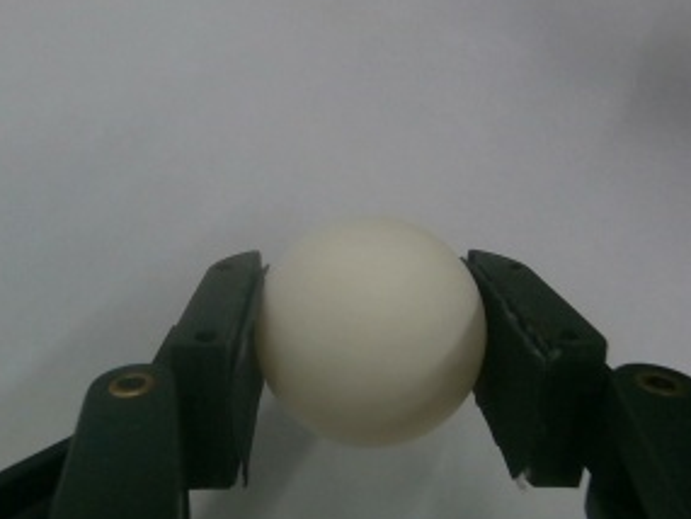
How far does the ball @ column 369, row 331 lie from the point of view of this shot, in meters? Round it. Its depth is about 0.07 m.
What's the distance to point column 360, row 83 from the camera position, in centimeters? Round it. It's roughly 20 cm from the lens.
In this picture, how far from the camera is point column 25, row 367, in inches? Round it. 5 in or so.
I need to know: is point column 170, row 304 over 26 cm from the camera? no
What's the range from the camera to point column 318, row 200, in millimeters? 163 mm, roughly.
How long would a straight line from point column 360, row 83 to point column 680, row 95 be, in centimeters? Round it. It's about 16 cm.
